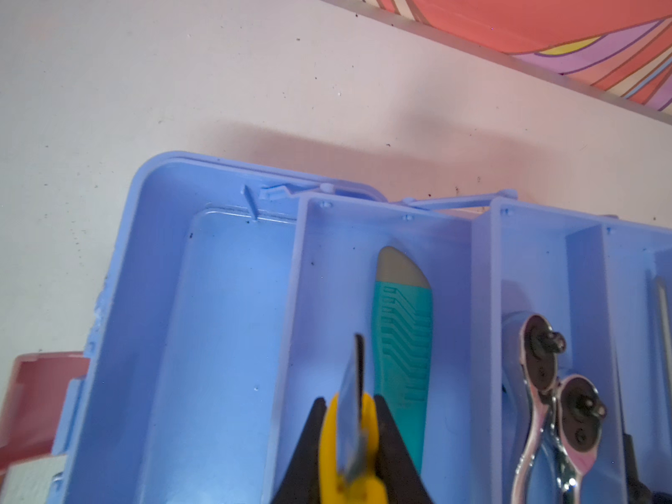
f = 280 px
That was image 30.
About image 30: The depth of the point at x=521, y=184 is 0.28m.
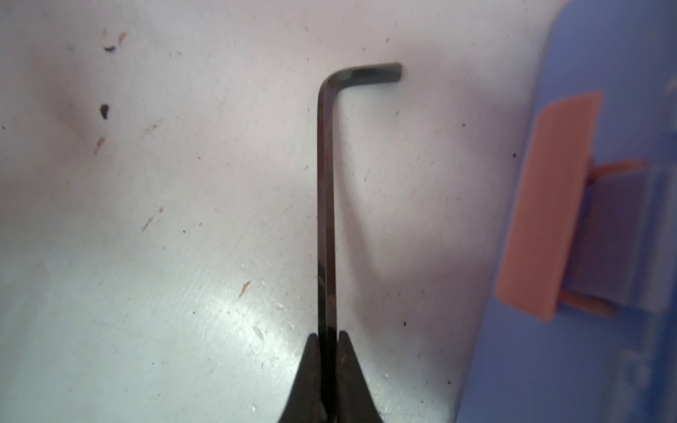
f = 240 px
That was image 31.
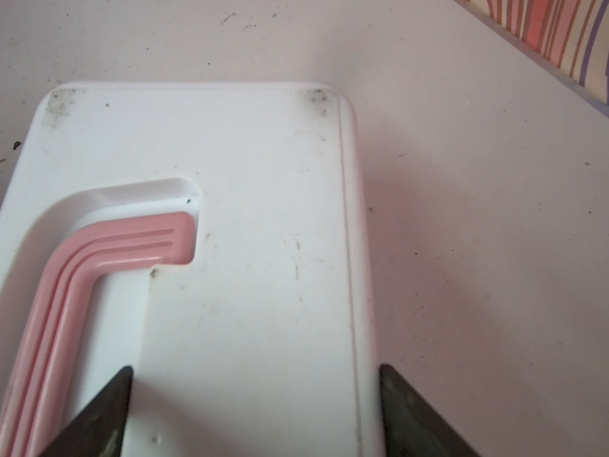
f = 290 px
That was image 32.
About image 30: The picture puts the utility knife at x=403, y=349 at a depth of 0.15m.
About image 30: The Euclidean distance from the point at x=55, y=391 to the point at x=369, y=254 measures 0.18m.
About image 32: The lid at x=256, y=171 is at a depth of 0.10m.
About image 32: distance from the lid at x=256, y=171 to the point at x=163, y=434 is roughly 0.08m
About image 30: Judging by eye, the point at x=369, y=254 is 0.17m from the camera.
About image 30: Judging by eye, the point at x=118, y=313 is 0.16m from the camera.
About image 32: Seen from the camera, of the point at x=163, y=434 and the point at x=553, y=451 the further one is the point at x=553, y=451.
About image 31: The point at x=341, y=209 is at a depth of 0.13m.
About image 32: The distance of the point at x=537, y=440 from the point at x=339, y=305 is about 0.20m.
